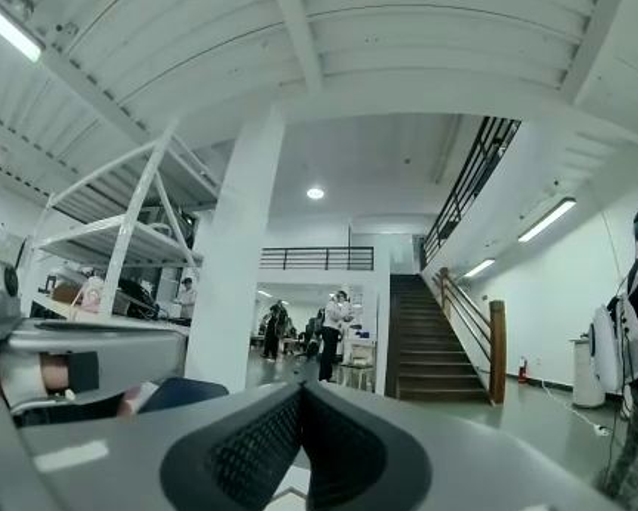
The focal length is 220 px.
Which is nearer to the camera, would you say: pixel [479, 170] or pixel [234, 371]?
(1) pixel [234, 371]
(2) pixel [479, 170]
1

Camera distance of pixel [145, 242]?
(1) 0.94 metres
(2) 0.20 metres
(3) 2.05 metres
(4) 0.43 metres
1

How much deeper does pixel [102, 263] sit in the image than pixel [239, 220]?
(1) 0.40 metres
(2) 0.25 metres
2

